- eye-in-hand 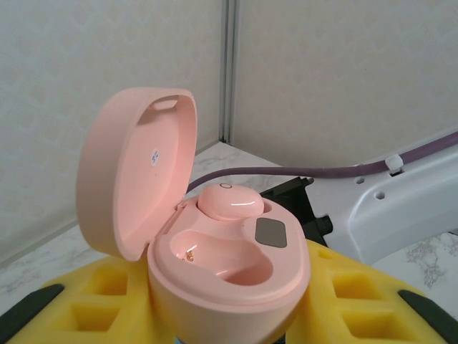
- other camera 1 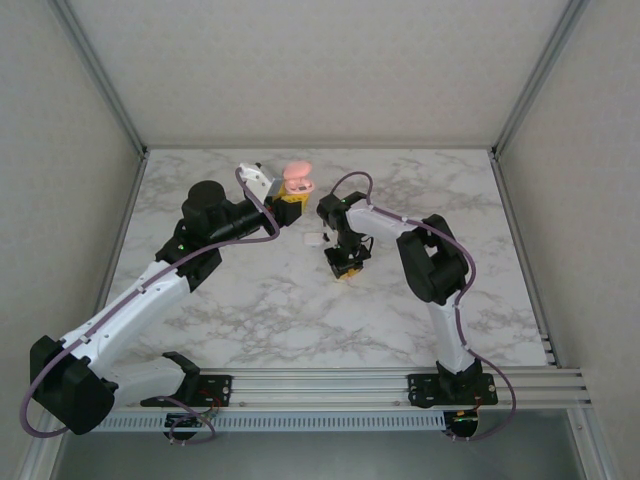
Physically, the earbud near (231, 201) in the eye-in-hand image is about 2.2 centimetres in length.
